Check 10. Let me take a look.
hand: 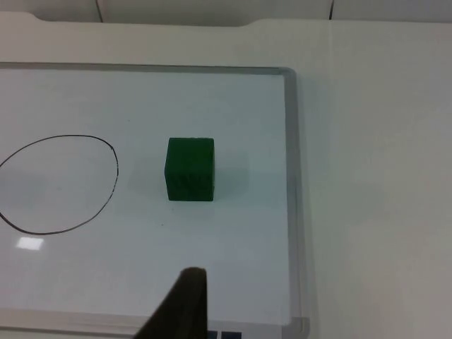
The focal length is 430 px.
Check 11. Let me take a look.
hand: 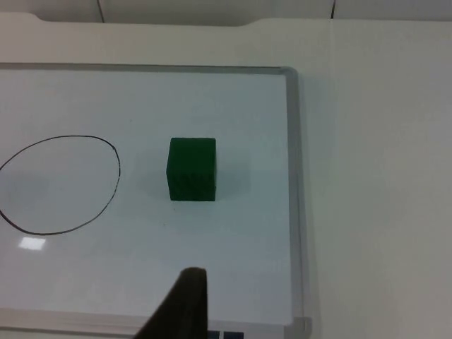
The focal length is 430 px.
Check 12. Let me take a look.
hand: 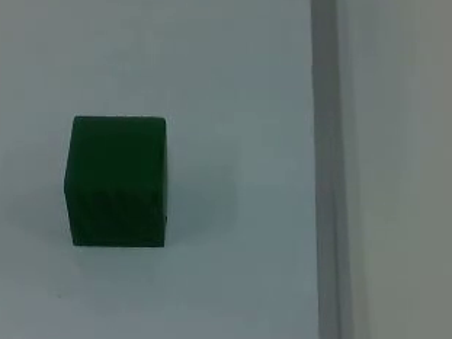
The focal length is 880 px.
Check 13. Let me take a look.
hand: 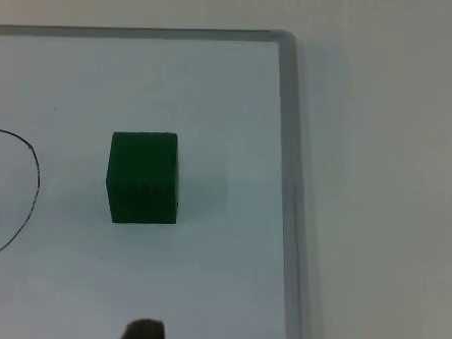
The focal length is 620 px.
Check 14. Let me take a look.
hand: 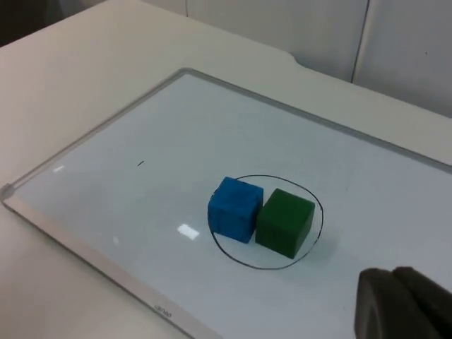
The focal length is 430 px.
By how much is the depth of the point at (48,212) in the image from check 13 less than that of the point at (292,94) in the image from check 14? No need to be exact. 26 centimeters
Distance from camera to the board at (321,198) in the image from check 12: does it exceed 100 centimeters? no
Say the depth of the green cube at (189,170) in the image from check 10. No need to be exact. 43 centimeters
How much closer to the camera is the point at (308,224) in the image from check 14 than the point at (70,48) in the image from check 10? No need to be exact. 19 centimeters
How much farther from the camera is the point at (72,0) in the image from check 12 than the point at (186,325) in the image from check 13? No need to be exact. 20 centimeters
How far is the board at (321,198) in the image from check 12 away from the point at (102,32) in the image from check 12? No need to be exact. 20 centimeters
